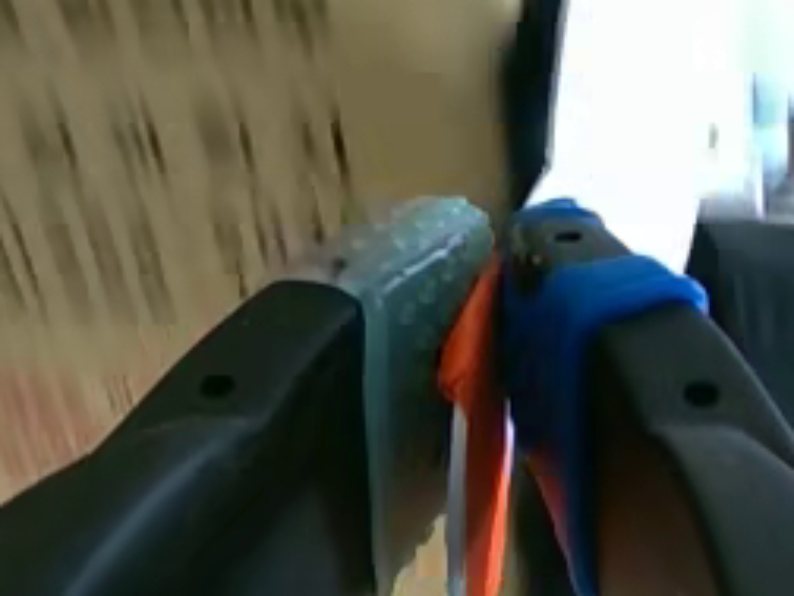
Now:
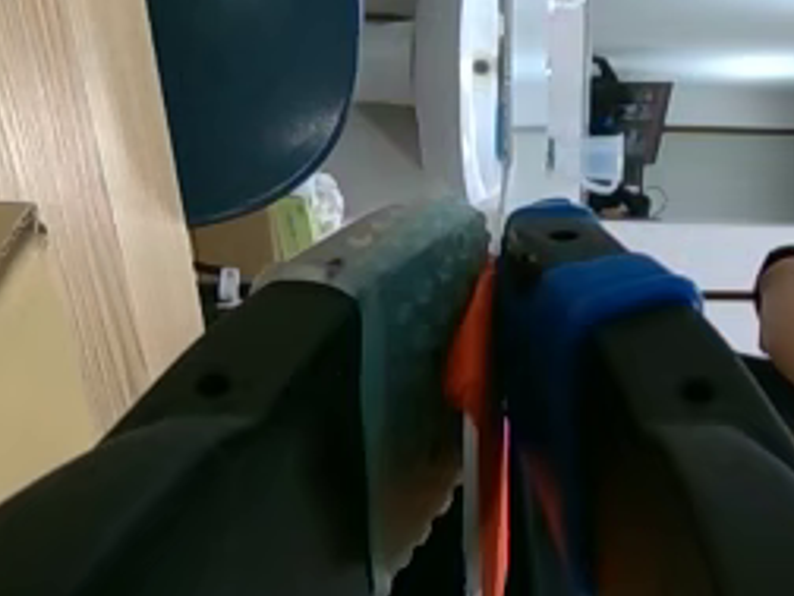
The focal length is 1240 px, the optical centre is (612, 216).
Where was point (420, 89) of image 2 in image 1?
hidden
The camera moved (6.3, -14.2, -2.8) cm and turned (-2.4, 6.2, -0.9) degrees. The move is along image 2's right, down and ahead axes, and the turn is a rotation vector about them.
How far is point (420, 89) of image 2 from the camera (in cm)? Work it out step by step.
Match in image 1: hidden, so can't triangulate
Depth by eye: about 226.9 cm
